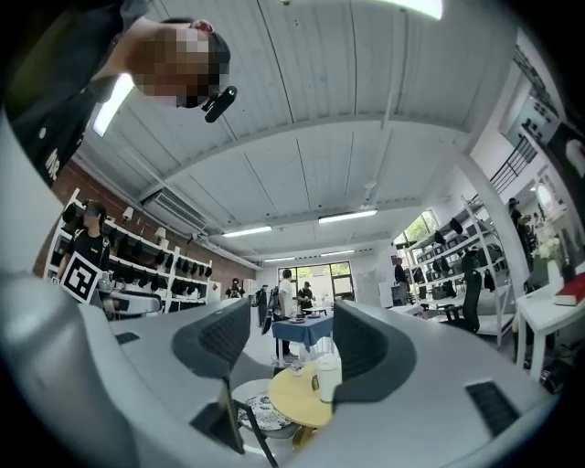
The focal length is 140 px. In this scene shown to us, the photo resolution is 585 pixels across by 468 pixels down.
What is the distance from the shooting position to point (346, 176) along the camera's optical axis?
2174 millimetres

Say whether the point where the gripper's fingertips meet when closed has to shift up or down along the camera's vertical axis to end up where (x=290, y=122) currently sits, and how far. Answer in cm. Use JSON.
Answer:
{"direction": "up", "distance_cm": 133.3}

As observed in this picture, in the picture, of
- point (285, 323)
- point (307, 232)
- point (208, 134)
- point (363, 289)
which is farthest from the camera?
point (363, 289)

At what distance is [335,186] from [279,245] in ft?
9.85

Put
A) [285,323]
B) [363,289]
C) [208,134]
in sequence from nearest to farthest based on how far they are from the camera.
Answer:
[208,134], [285,323], [363,289]

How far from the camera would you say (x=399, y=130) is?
1.32m

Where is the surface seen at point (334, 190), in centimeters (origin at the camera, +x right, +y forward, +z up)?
(82.9, 249.3, 77.4)

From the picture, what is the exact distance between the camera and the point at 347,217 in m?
2.59

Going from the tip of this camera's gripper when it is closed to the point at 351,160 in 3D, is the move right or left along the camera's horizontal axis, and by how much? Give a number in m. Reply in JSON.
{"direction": "right", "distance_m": 0.935}

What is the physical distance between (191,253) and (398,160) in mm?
5016

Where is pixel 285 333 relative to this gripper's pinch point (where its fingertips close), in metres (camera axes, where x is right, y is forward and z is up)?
(-0.057, 1.575, -1.372)

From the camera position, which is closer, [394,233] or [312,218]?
[312,218]

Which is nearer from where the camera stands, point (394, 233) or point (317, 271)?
point (394, 233)

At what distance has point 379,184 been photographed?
226.1 cm

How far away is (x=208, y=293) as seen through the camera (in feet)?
9.53

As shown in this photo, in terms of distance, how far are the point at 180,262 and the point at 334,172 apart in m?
3.33

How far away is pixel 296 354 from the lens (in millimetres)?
2067

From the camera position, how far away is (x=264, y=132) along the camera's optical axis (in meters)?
1.42

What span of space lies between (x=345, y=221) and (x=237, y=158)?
115.31 inches

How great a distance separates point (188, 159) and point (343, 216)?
279.9cm

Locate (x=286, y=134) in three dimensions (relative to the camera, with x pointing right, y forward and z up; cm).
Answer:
(-4.0, 135.3, 107.3)

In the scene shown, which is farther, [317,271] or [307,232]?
[317,271]

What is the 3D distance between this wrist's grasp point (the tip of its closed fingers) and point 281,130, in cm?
173.0

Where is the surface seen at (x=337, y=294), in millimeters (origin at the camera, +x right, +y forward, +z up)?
(1945, 5211, -2595)

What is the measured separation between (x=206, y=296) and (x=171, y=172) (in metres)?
2.69

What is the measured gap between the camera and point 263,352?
226.0 cm

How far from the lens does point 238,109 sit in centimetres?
117.2
